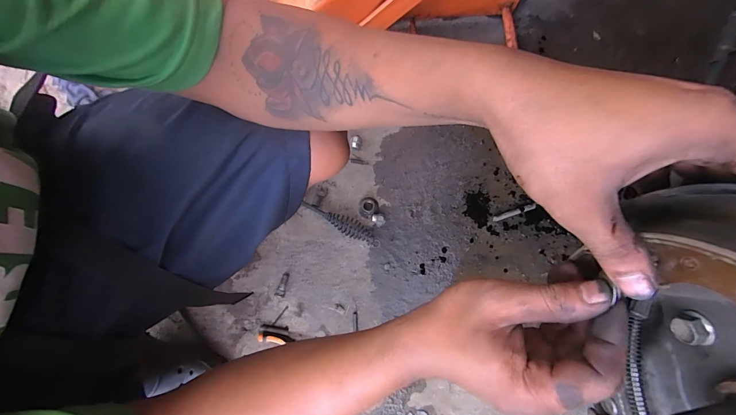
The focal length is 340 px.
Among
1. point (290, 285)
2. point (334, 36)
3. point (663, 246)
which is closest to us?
point (663, 246)

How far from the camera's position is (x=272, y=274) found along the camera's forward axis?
0.644m

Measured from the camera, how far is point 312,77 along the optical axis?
22.0 cm

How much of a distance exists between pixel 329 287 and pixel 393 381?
41.7 centimetres

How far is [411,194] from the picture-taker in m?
0.680

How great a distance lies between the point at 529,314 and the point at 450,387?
1.681ft

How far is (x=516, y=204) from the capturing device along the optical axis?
68.4cm

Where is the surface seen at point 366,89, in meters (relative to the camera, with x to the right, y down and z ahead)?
(-0.001, -0.072, 0.208)

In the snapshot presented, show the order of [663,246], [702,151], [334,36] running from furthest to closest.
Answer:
[334,36] → [663,246] → [702,151]

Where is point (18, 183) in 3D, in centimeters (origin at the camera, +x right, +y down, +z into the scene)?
(-24.6, -1.7, 24.1)

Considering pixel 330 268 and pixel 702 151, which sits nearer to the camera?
pixel 702 151

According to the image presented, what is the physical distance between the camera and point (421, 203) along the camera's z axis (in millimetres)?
677

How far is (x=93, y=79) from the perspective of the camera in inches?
8.91

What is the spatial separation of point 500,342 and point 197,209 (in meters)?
0.272

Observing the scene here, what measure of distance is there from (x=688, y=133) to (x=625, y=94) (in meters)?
0.027

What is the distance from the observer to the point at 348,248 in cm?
65.7

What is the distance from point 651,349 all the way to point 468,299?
4.71 inches

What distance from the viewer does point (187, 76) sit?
24.3 cm

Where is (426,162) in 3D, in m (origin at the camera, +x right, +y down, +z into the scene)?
(0.119, -0.090, 0.691)

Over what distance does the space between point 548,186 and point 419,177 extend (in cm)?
52.9

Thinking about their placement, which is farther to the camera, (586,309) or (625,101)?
(586,309)

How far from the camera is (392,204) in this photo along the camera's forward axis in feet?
2.227
